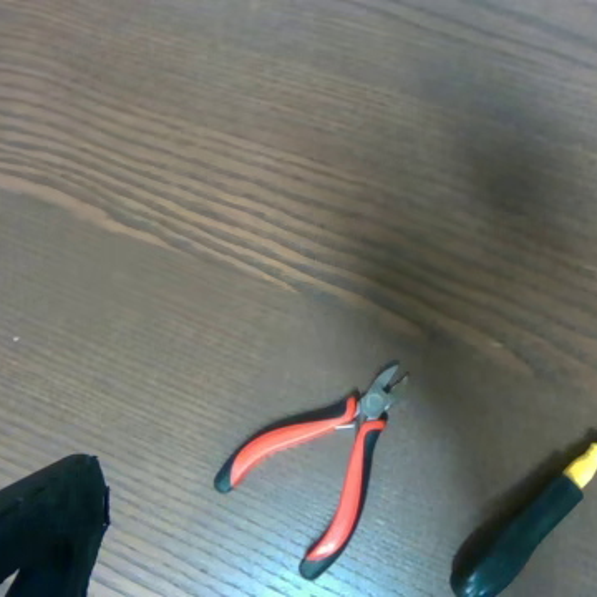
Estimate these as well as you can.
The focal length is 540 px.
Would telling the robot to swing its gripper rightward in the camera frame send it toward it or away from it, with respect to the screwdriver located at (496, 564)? toward it
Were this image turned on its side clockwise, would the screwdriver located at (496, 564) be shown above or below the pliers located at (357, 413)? below
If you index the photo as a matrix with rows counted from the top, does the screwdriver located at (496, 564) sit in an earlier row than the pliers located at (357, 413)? no
